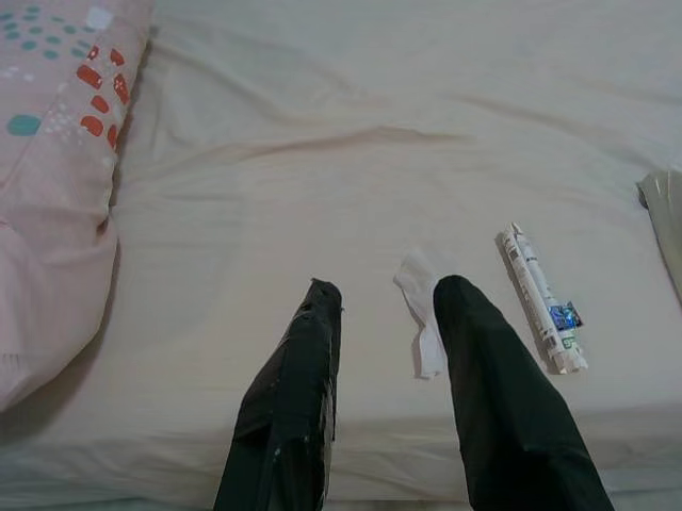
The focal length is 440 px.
I'm trying to tell which is farther from the camera, the surface at (573,432) or the tissue at pixel (421,317).
tissue at pixel (421,317)
Range to the surface at (198,220) (mm)? Digits only.
391
distance camera the surface at (649,113)
Give it in mm. Digits only.
440
Estimate the distance that separates the tissue at pixel (421,317) and the surface at (260,252). Give it in mm. Digits only.
145
